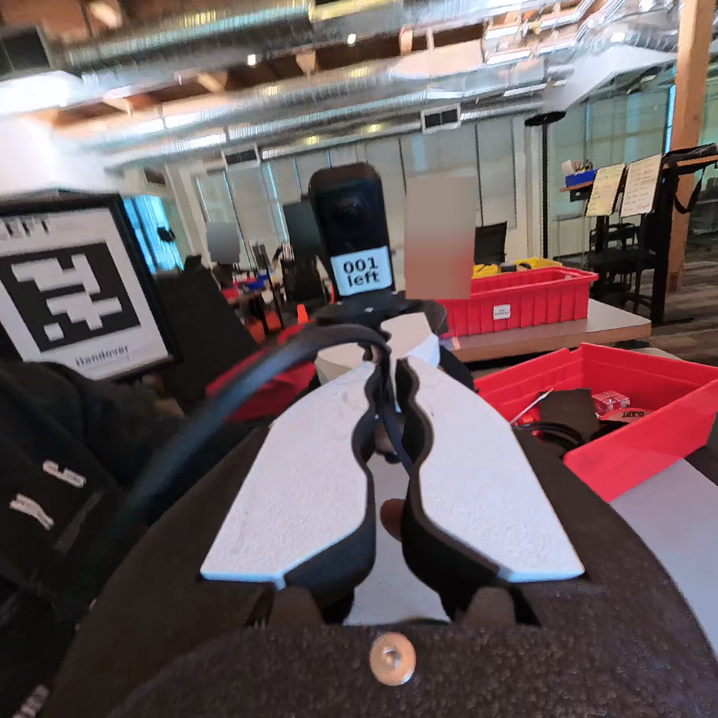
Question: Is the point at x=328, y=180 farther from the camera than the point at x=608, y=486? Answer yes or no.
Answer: no

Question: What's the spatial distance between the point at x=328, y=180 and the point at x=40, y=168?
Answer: I'd say 253.4in.

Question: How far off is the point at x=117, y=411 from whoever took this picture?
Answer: Roughly 16.9in from the viewpoint.

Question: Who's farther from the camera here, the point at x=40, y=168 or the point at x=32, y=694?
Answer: The point at x=40, y=168 sits farther back.

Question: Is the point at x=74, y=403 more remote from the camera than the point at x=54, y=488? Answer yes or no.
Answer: yes

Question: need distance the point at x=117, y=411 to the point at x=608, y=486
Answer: About 20.8in, straight-line.

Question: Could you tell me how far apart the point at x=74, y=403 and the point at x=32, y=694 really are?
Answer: I get 9.5in.

